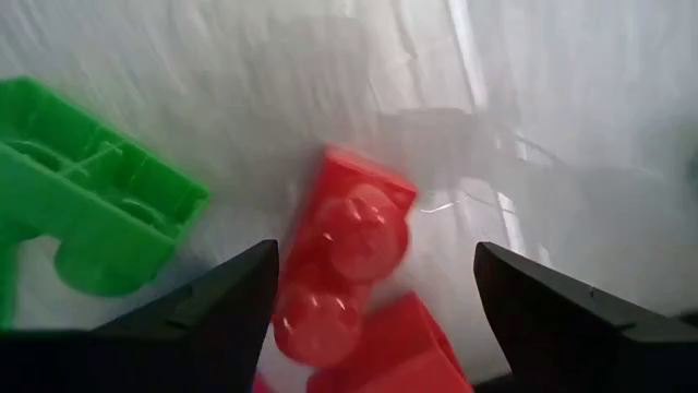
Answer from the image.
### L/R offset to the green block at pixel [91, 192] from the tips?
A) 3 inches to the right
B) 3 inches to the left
B

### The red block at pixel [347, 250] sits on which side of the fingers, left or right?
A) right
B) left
B

